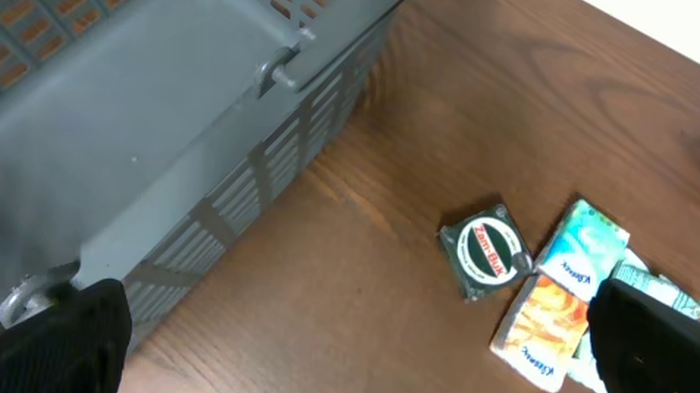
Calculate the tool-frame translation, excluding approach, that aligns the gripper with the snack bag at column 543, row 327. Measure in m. right: 0.149 and down: 0.226
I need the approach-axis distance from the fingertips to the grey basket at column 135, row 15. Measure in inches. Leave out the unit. 15.1
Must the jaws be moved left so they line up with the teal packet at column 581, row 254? no
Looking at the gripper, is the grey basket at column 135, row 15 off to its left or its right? left
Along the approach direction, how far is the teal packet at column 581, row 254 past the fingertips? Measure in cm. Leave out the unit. 24.5
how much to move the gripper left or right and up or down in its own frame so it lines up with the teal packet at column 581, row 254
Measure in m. right: 0.190 and down: 0.189
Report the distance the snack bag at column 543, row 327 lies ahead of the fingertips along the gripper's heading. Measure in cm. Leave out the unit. 20.1
